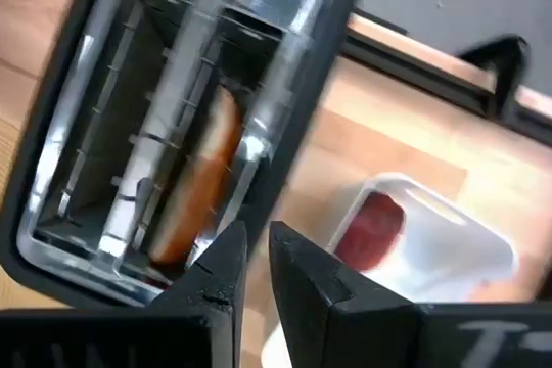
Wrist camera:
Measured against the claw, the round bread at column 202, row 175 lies left.
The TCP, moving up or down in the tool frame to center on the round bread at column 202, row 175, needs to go 0.001 m up.
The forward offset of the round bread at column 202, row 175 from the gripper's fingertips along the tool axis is 0.061 m.
